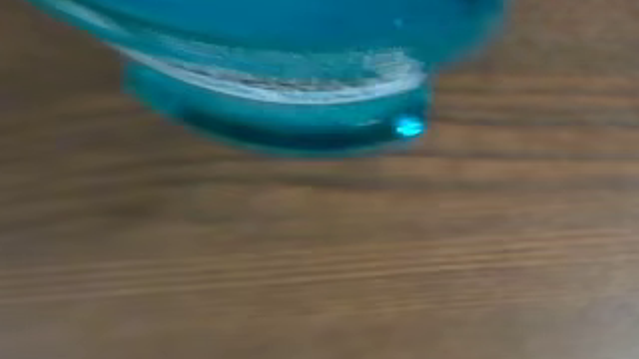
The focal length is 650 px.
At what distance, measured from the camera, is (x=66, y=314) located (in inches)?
7.89

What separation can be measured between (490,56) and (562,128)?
33mm

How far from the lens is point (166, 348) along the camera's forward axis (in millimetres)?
199

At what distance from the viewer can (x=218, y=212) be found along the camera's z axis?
0.203 meters

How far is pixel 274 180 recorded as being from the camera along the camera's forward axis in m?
0.203

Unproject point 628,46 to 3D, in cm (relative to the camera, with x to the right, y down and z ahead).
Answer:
(10.3, -4.5, 20.6)

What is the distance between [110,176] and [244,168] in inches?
1.51

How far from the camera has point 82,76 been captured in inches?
8.13

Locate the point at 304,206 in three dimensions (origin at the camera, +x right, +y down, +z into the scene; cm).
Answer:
(-0.4, 0.8, 20.2)

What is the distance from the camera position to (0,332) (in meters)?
0.200

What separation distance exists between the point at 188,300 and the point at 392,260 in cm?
6.2

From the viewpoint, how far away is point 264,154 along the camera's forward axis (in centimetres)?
20.5

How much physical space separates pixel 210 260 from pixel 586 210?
0.392ft

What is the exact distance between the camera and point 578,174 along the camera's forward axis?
202 mm

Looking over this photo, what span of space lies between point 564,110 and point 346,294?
0.302ft

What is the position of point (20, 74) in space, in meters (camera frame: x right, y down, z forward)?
(-0.084, -0.030, 0.207)

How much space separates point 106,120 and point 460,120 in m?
0.106

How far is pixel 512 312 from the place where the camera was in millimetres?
199
